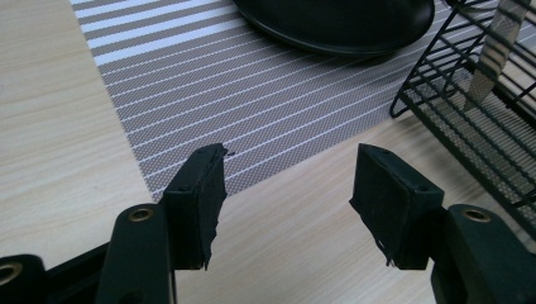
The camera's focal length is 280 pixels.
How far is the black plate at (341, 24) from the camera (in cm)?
25.7
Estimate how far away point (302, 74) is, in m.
0.241
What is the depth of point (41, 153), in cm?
18.1
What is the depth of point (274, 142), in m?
0.203
